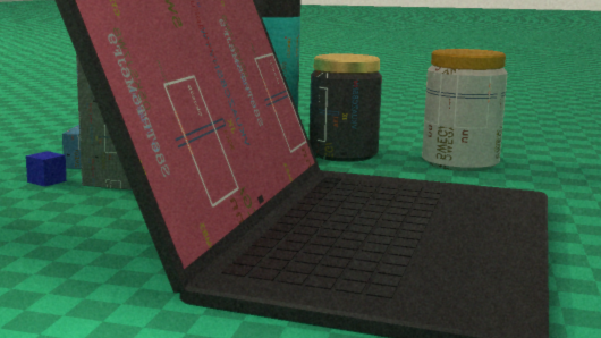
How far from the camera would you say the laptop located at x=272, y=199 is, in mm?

651 mm

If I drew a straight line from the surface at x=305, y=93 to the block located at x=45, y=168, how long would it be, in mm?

682 mm

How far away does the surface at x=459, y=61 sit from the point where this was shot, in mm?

812 mm

